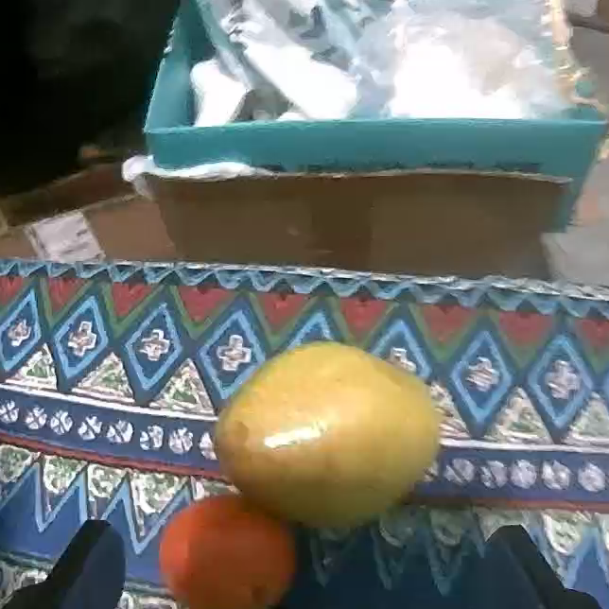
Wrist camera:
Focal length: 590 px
Prompt: If this image were shown on a transparent display and viewed from its back, is the yellow fruit at pixel (327, 439) to the left or right of the small orange at pixel (222, 554)?
Response: left

Prompt: Suppose the yellow fruit at pixel (327, 439) slid a tiny bit left within the picture. Would its on-screen distance from the small orange at pixel (222, 554) grow?
Response: no

Prompt: Where, left or right, would the teal box at pixel (559, 148) be in a top-bottom flipped copy of the picture?
Response: right

Prompt: If y coordinates were measured upward from the bottom edge of the photo, which of the small orange at pixel (222, 554) or the yellow fruit at pixel (327, 439) would have the smaller y?
Response: the small orange

Prompt: Which side border of the image, left or right, has more space between it and the teal box at pixel (559, 148)?
Response: left

